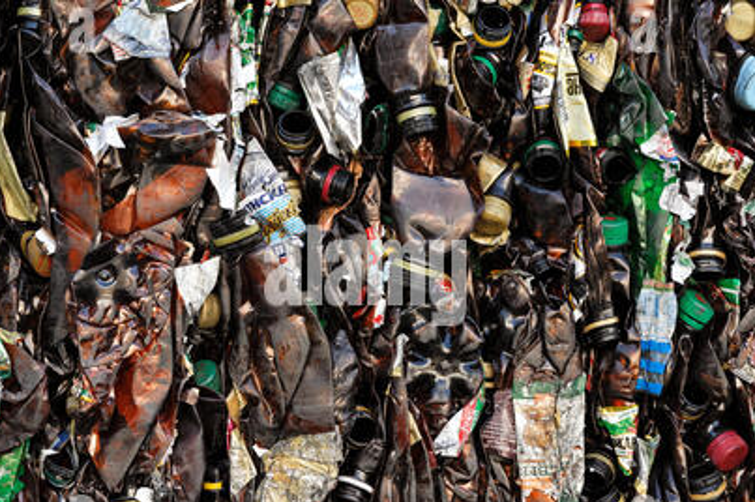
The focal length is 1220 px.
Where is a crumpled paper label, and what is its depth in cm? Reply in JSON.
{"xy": [572, 105], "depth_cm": 90.1}
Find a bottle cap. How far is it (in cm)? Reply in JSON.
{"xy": [754, 85], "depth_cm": 92.4}
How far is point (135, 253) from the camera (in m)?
0.839
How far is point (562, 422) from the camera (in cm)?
90.8
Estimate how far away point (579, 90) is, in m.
0.902
